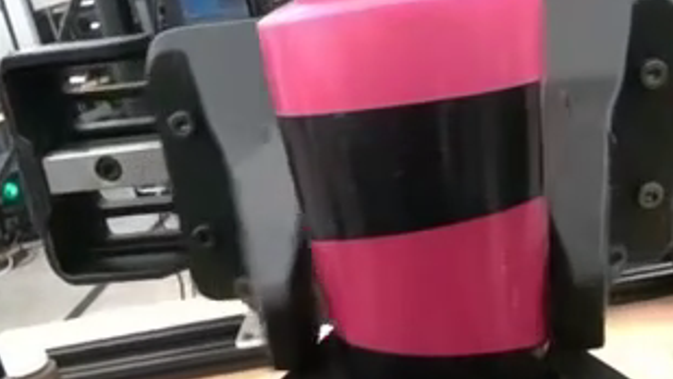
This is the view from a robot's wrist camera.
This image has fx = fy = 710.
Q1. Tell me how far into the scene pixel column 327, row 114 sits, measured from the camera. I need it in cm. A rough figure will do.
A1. 8 cm.

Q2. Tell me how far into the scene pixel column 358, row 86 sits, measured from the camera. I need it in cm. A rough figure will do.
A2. 7 cm.

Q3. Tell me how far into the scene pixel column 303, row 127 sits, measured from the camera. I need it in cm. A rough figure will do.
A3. 8 cm.

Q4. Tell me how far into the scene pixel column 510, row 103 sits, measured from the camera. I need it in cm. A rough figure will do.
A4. 8 cm.

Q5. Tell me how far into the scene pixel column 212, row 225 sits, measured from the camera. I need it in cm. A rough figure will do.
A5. 15 cm.

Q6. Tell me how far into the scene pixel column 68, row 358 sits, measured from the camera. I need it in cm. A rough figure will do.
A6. 63 cm.

